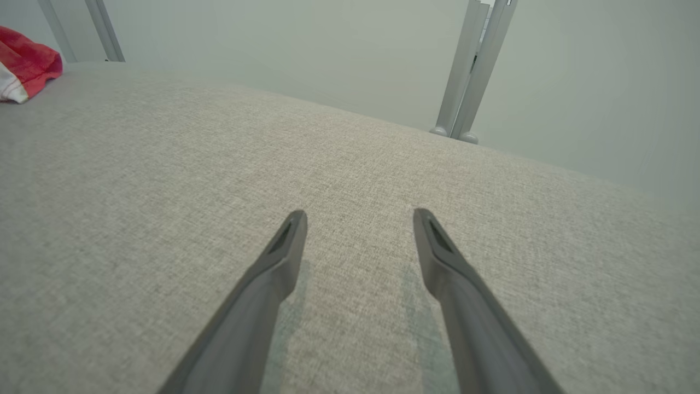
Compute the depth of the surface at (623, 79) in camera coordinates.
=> about 39.9 cm
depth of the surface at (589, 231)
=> about 15.3 cm
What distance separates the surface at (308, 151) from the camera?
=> about 20.1 cm
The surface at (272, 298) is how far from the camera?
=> about 7.5 cm
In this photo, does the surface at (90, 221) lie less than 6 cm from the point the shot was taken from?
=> no
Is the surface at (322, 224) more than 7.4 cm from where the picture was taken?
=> yes
